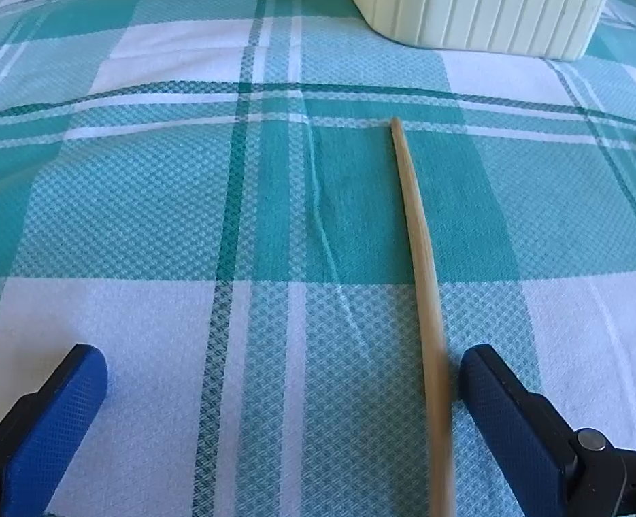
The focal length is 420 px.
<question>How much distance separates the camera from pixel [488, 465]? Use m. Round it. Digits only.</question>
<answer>0.10</answer>
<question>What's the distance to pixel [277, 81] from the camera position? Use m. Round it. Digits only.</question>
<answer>0.17</answer>
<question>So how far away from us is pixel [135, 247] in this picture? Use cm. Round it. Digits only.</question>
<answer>13</answer>
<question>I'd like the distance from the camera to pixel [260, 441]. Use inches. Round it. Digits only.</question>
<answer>4</answer>
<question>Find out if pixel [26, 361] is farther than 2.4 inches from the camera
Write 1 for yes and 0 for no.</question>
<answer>1</answer>
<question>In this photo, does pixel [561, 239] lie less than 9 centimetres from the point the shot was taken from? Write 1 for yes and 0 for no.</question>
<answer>0</answer>
